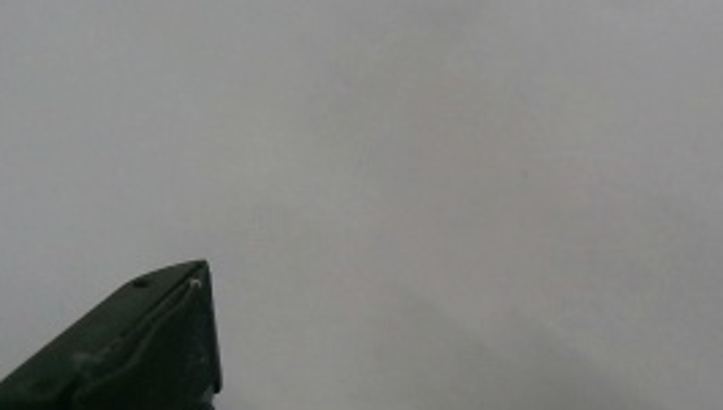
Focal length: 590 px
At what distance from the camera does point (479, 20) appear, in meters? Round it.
Approximately 0.17 meters

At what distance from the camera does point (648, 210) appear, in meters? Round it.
Approximately 0.14 meters

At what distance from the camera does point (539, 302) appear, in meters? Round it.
Approximately 0.13 meters

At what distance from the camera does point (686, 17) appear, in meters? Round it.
Approximately 0.17 meters

